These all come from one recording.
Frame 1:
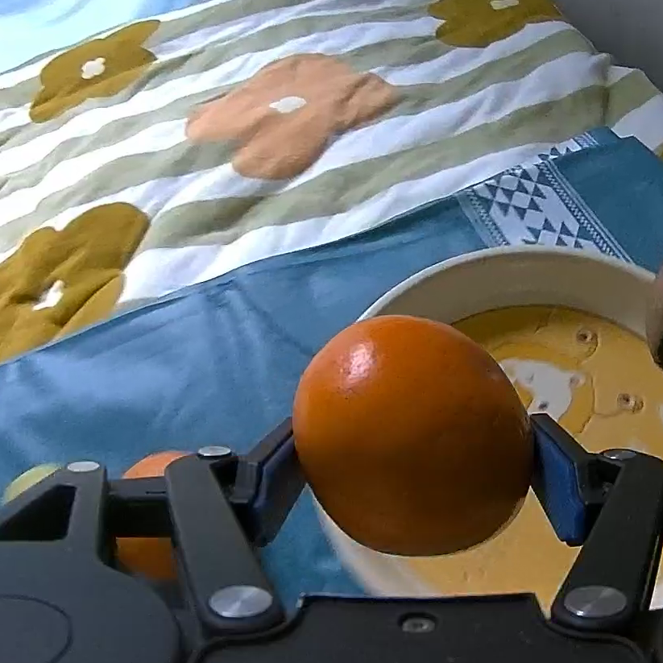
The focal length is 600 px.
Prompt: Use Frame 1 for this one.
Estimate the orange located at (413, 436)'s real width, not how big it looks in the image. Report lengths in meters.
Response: ~0.048 metres

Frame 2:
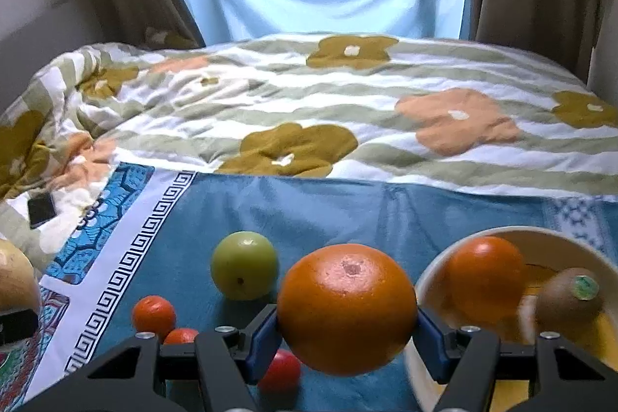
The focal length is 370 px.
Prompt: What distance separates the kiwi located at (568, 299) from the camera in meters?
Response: ~0.221 metres

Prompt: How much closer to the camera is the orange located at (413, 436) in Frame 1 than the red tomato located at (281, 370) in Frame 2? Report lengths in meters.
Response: 0.111 metres

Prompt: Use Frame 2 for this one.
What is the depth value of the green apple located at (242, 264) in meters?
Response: ~0.260 metres

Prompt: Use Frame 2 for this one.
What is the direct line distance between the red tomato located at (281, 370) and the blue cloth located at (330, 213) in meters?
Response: ~0.166 metres

